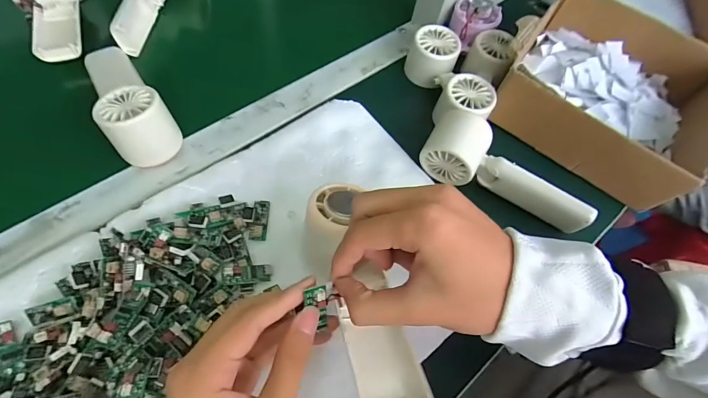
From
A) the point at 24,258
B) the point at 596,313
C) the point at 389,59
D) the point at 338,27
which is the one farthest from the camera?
the point at 338,27

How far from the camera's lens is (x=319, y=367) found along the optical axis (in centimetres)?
27.2

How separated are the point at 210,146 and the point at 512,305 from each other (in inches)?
12.07

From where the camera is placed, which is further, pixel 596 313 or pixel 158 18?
pixel 158 18

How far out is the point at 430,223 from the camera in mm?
191

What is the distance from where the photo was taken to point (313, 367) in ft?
0.887

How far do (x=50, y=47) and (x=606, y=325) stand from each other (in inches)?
20.93

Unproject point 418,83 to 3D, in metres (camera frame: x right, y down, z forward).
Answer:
(0.077, -0.137, 0.429)

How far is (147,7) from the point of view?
42.7 cm

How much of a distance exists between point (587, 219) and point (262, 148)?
31.1cm

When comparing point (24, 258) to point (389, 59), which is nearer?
point (24, 258)

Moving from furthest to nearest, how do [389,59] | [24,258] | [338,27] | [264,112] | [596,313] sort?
[338,27]
[389,59]
[264,112]
[24,258]
[596,313]

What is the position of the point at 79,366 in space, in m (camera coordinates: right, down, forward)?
(-0.177, 0.108, 0.232)

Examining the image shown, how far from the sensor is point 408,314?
0.200 meters

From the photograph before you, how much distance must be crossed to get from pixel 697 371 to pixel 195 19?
1.967 feet

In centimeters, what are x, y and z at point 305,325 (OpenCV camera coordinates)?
(-3.0, 7.9, 22.6)

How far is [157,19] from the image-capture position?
443mm

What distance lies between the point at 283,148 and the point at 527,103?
25.0cm

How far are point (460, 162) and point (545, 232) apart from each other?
122 mm

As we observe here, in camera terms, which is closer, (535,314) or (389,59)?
(535,314)

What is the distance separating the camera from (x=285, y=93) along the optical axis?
40.4 cm

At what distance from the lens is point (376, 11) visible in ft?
2.819

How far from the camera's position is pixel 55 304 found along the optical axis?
259mm
